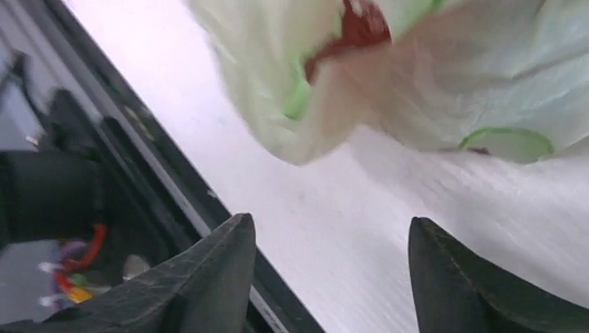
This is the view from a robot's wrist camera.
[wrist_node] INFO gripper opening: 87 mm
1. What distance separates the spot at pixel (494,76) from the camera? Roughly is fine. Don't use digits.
twelve centimetres
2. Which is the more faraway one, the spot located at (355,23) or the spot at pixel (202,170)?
the spot at pixel (202,170)
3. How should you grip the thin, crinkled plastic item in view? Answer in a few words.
Pinch a fold gently, without tearing it
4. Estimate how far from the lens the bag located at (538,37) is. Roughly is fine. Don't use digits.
eleven centimetres
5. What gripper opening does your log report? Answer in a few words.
87 mm
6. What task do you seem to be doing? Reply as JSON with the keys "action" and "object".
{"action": "reach for or handle", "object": "plastic bag"}
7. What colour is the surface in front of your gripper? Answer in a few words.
White
